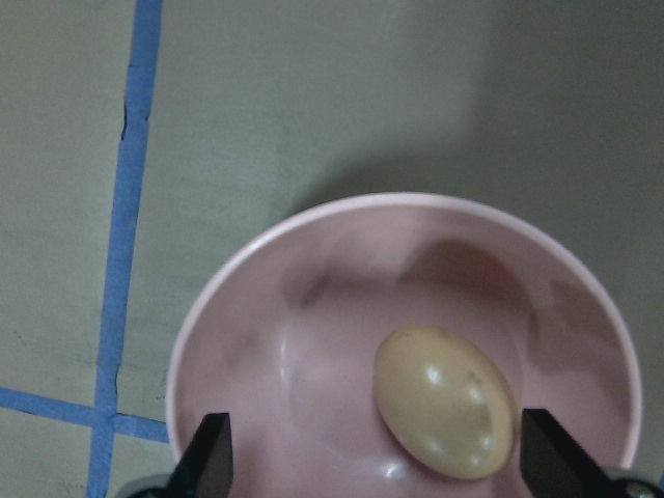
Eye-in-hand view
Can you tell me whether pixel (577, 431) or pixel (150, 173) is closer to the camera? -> I'd say pixel (577, 431).
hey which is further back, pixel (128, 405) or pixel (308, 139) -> Pixel (128, 405) is further.
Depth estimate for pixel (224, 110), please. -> Its depth is about 0.171 metres.
